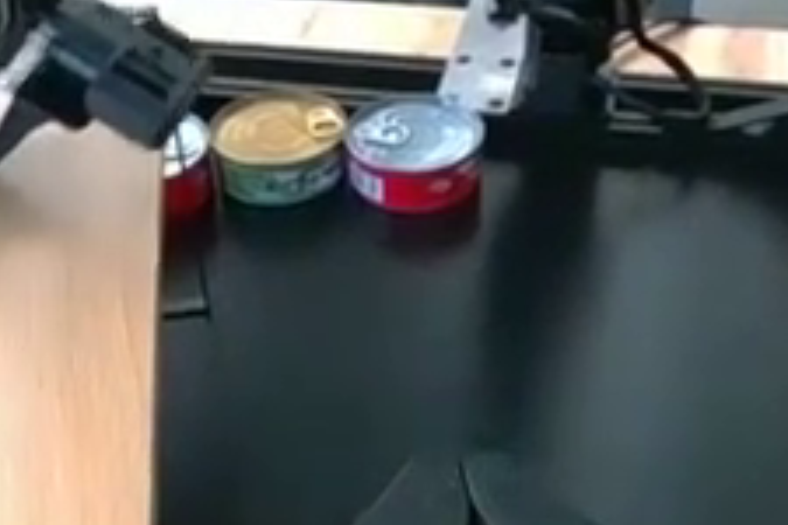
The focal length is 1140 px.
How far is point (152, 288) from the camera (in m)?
0.432
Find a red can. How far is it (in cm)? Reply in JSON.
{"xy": [190, 194], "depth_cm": 70.9}
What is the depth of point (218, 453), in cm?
56.7
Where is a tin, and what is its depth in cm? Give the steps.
Location: (274, 134)
Opposite edges: (215, 150), (341, 150)
Apparent size = 341 - 215 = 126 px
Real size ≈ 8.0 cm
Depth = focal length · real size / apparent size = 1140 · 8.0 / 126 = 72.4 cm
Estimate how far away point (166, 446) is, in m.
0.572
